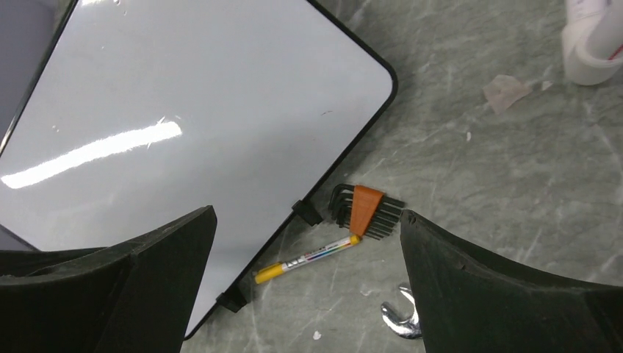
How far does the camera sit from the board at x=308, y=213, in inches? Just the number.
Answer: 13
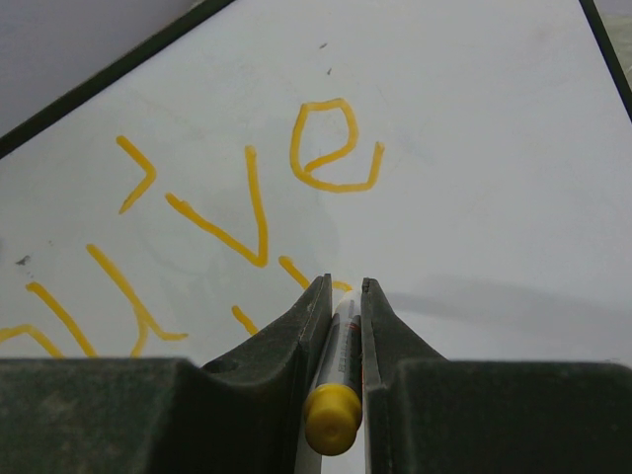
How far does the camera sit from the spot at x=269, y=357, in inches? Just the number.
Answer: 3
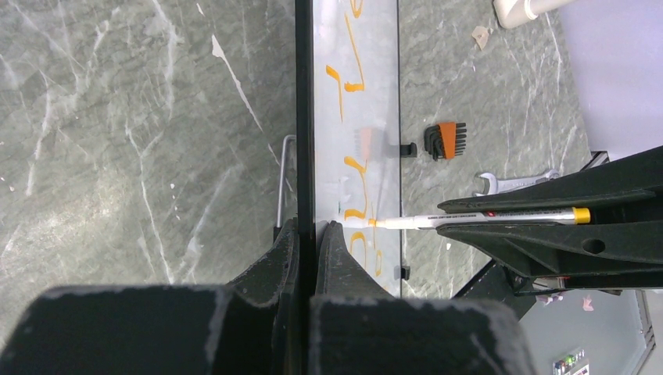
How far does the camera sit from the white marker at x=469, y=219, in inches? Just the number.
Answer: 8
